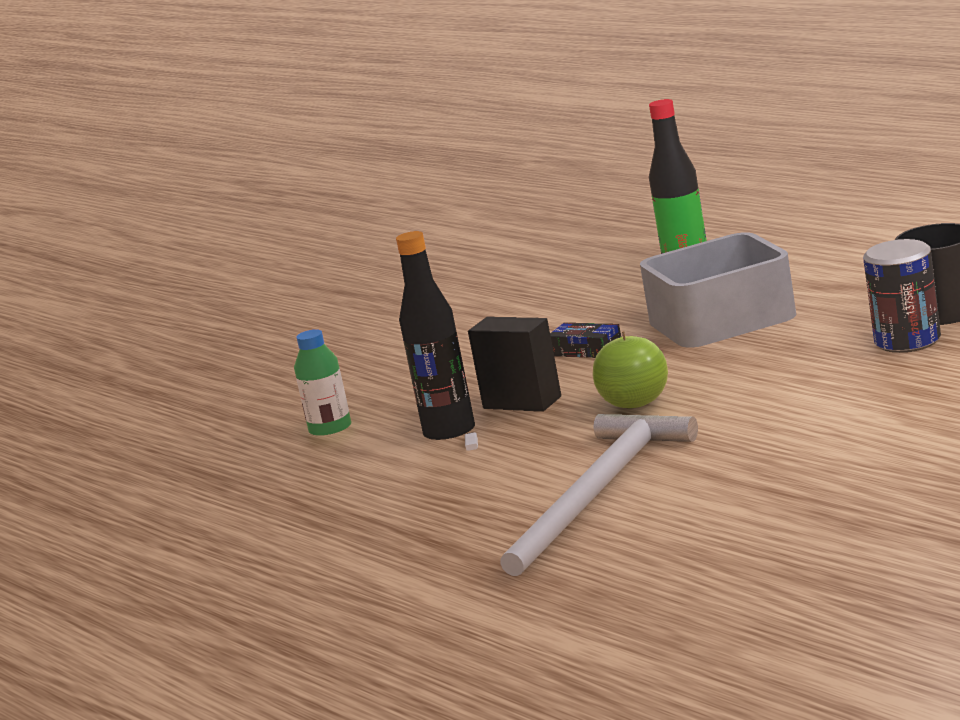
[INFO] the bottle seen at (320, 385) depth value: 2.48 m.
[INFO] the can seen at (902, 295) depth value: 2.38 m.
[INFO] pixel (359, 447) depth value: 2.45 m.
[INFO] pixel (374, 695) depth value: 1.90 m.
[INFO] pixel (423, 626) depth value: 2.00 m.
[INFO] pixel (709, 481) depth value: 2.19 m.
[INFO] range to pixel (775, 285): 2.55 m.
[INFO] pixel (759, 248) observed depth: 2.63 m.
